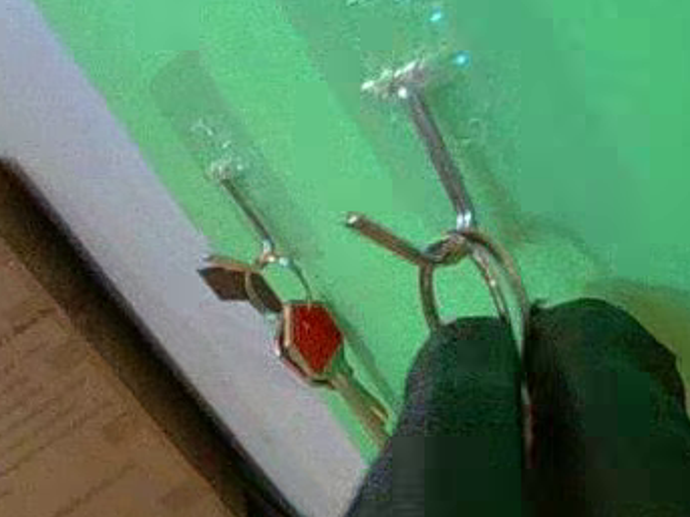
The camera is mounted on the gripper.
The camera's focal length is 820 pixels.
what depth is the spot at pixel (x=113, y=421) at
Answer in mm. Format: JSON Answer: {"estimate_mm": 707}
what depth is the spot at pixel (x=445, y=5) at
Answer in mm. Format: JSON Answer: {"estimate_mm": 92}
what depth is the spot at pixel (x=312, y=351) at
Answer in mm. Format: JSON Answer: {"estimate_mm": 203}
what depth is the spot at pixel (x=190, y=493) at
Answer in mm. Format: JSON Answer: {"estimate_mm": 721}
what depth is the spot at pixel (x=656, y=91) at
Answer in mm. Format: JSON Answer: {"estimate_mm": 74}
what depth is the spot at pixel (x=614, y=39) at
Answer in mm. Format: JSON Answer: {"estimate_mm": 75}
